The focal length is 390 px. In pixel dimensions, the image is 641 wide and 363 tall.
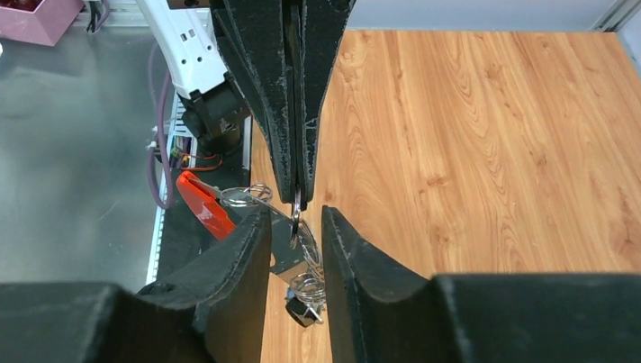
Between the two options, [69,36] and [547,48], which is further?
[547,48]

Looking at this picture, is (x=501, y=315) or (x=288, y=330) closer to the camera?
(x=501, y=315)

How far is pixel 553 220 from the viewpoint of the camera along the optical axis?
59.0 cm

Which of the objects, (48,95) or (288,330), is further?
(48,95)

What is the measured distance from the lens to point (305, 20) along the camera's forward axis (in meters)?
0.11

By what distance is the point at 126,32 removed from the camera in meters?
0.68

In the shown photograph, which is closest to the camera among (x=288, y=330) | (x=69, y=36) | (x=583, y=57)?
(x=288, y=330)

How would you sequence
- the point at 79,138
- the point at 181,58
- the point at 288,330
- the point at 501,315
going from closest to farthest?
1. the point at 501,315
2. the point at 181,58
3. the point at 288,330
4. the point at 79,138

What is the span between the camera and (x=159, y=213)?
21.18 inches

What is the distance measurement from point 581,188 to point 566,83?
0.705ft

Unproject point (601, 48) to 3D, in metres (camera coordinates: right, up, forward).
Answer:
(0.538, 0.256, 0.758)

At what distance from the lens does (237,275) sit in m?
0.08

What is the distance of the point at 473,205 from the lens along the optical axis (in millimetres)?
589

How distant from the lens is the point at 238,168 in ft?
1.90

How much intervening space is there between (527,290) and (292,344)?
1.613 feet

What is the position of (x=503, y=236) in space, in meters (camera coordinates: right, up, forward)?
(0.262, -0.078, 0.572)

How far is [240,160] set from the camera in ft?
1.92

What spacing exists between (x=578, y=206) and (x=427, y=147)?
0.784ft

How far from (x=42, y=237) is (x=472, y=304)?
2.039ft

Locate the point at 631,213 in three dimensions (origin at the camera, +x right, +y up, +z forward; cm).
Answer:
(46.7, -4.7, 60.6)

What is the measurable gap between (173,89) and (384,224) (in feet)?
1.35

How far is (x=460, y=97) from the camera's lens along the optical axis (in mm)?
678

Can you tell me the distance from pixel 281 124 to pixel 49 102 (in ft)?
2.13
